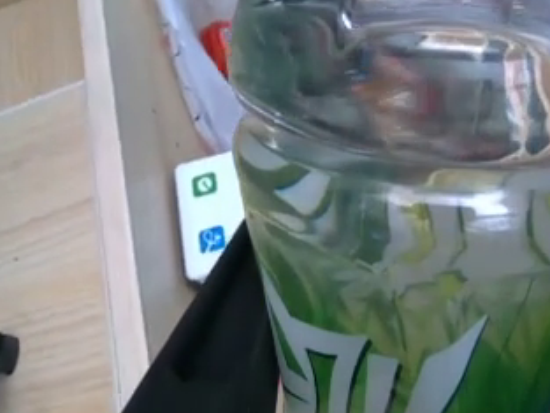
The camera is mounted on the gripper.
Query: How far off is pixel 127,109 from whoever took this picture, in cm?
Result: Roughly 43.9 centimeters
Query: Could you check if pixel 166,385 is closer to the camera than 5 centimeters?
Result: No
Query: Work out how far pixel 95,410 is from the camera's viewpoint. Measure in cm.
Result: Roughly 32.4 centimeters
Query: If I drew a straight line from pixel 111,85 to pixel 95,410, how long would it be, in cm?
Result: Roughly 21.6 centimeters
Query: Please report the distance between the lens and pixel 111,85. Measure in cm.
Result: Roughly 42.4 centimeters
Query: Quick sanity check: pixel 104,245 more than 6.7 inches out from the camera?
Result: Yes
